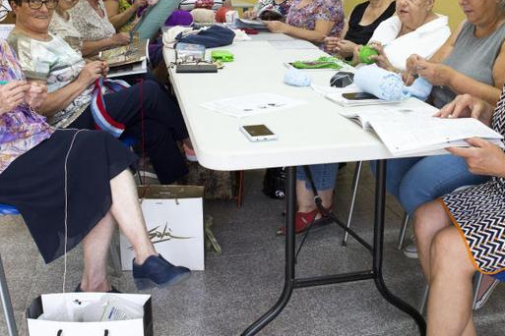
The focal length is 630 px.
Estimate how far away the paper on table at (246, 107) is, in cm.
193.6
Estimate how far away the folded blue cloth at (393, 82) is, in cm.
194.0
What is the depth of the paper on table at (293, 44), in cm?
342.0
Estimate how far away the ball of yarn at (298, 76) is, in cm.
225.2
